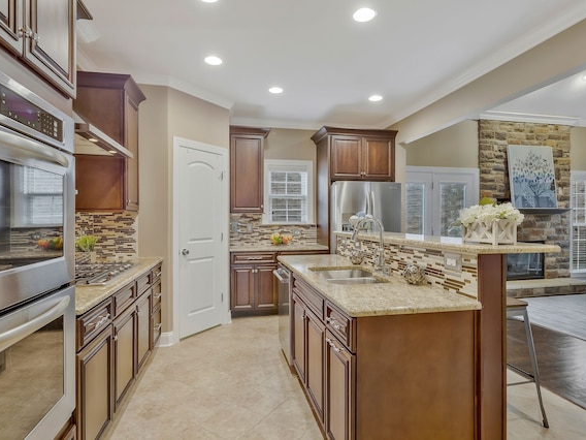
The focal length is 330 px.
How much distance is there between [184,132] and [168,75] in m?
0.57

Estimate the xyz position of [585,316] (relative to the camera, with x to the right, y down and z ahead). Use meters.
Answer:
(3.81, 1.26, 4.41)

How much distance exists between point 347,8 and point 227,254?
9.35 ft

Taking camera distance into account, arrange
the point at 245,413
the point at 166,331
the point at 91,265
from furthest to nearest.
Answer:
the point at 166,331 → the point at 91,265 → the point at 245,413

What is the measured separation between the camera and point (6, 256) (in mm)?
953

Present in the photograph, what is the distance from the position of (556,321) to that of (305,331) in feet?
12.2

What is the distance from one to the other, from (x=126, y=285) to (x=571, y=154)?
774cm

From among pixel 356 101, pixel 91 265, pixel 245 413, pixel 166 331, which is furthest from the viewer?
pixel 356 101

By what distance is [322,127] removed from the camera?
4823 mm

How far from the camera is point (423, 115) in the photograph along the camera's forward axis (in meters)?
4.27

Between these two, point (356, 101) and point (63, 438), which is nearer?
point (63, 438)

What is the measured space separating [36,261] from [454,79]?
12.6 feet

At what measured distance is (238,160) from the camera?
175 inches

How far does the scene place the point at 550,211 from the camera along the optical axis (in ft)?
19.7

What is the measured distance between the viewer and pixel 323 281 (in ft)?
7.11

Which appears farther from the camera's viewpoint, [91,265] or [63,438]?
[91,265]

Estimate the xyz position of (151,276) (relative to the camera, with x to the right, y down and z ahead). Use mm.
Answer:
(-1294, 511, 2987)

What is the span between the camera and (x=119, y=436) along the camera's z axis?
6.57 ft

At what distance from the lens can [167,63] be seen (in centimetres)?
312

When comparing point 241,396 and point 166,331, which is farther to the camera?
point 166,331

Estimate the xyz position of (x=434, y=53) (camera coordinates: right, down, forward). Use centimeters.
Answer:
(126, -148, 298)

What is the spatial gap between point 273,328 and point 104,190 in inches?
93.6

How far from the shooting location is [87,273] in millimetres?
2408
